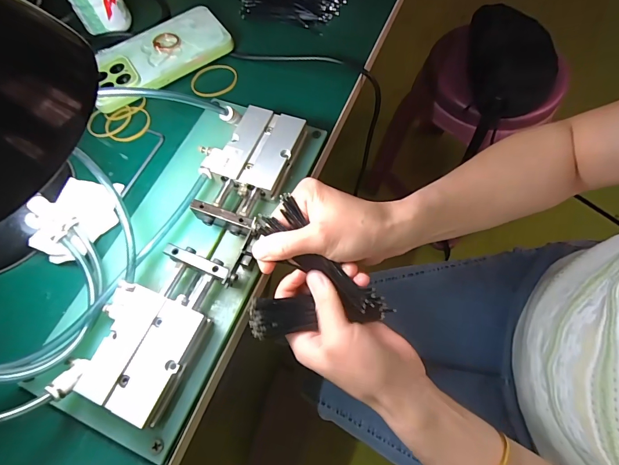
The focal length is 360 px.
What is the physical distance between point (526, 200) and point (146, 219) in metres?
0.326

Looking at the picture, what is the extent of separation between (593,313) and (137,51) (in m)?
0.488

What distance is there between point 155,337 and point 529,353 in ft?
1.161

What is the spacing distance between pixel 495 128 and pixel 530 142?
0.456 meters

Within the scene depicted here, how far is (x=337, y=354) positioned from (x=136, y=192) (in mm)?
221

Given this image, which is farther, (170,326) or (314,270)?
(314,270)

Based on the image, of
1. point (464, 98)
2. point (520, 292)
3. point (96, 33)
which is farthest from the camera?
point (464, 98)

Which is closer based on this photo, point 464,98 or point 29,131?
point 29,131

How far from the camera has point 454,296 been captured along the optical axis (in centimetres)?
48.5

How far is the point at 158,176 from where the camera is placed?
32.1cm

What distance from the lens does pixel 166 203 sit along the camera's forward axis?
30.6cm

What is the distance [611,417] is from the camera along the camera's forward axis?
23.0 centimetres

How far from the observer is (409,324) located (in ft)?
1.687

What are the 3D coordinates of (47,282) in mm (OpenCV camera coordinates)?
(-209, 40, 286)

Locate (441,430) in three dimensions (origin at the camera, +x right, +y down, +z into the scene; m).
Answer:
(0.085, 0.128, 0.232)

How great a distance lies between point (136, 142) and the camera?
1.134 ft

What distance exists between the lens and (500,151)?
31.3 cm

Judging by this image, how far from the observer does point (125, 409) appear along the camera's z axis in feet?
0.724

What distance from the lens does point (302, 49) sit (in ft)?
1.253

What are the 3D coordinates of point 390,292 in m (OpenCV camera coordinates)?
(0.113, 0.084, 0.501)

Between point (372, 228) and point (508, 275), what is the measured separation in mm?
312

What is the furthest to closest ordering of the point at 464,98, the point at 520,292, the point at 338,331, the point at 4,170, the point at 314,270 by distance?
the point at 464,98, the point at 520,292, the point at 314,270, the point at 338,331, the point at 4,170

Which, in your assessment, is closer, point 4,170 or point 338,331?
point 4,170
